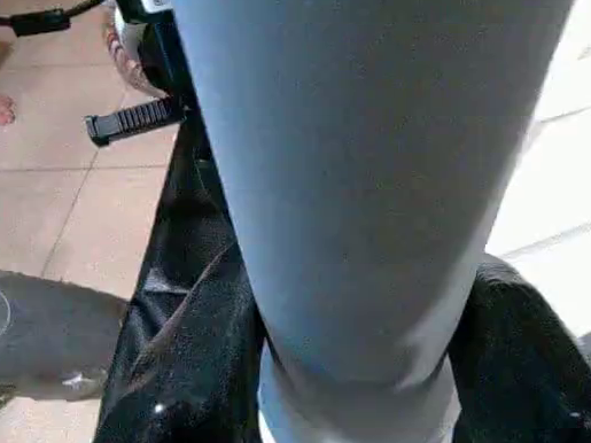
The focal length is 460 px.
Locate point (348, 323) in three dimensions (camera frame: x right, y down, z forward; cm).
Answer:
(0.8, 1.6, 7.3)

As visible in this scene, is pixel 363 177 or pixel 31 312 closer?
pixel 363 177

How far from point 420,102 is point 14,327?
0.527 m

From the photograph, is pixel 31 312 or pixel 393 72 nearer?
pixel 393 72

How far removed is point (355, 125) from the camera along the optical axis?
1.91 inches

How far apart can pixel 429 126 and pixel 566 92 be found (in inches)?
9.86

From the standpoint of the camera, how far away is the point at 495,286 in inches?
3.23

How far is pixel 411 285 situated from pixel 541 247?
160 millimetres

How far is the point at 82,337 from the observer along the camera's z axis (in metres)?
0.551

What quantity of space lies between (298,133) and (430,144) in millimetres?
15

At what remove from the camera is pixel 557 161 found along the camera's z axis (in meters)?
0.221

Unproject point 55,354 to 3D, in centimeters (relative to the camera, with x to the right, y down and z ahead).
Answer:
(-26.5, 14.7, 51.3)

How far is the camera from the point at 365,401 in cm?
9.0

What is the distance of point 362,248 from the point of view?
0.198 feet

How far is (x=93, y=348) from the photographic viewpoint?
0.567 meters

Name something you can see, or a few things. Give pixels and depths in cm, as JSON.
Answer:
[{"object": "standing leg", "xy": [355, 180], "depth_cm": 5.3}]

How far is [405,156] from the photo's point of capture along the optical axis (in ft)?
0.167
